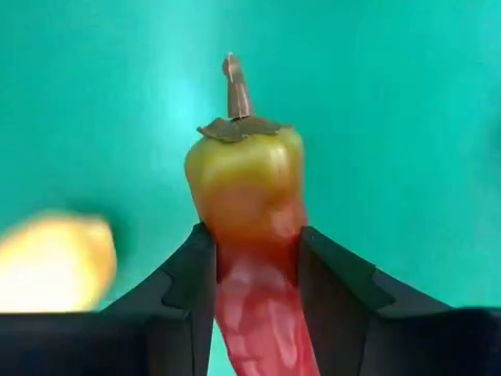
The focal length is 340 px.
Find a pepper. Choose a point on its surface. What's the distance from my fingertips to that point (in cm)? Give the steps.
Where the fingertips would meet: pixel (264, 244), depth: about 10.9 cm
Pepper: pixel (245, 156), depth: about 9.1 cm
Ahead = object depth - fingertip depth = 9.1 - 10.9 = -1.8 cm
Right of the fingertips: about -0.7 cm
Down from the fingertips: about -2.7 cm
Straight-line distance = sqrt(ahead^2 + right^2 + down^2) = sqrt((-1.8)^2 + (-0.7)^2 + (-2.7)^2) = 3.3 cm
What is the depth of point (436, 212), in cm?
21.9
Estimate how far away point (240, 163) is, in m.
0.091
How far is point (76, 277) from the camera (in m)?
0.180
